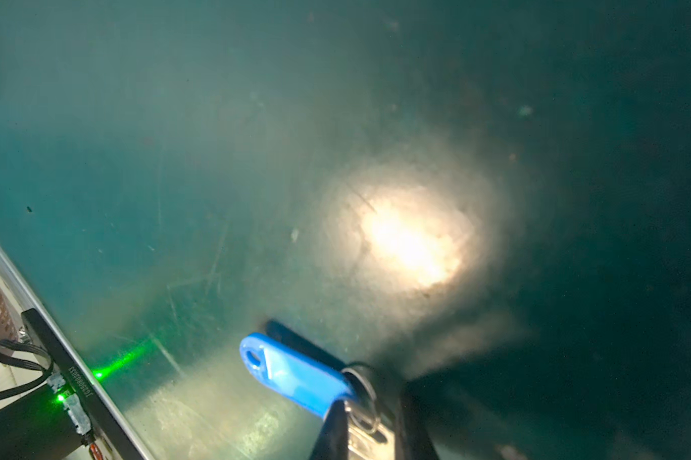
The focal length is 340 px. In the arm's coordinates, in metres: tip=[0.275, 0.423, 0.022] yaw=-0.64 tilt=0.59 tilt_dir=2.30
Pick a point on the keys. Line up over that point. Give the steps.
Keys: pixel (292, 376)
Where the gripper would land: (370, 401)
Gap right in the image: about -0.028 m
Gap up in the image: about -0.004 m
Image right, in the arm's axes = (cos(yaw), sin(yaw)) = (cos(-0.64), sin(-0.64)) = (0.802, -0.597)
Image up, in the arm's axes = (-sin(yaw), cos(yaw)) = (0.597, 0.802)
Move = gap right * image right + gap up * image up = -0.028 * (0.802, -0.597) + (-0.004) * (0.597, 0.802) = (-0.025, 0.014) m
Target = tip + move = (0.275, 0.423) + (-0.025, 0.014) = (0.250, 0.437) m
Distance to move = sqrt((-0.025)^2 + 0.014^2) = 0.029 m
Lined up already (within 0.02 m)? 0.029 >= 0.02, so no
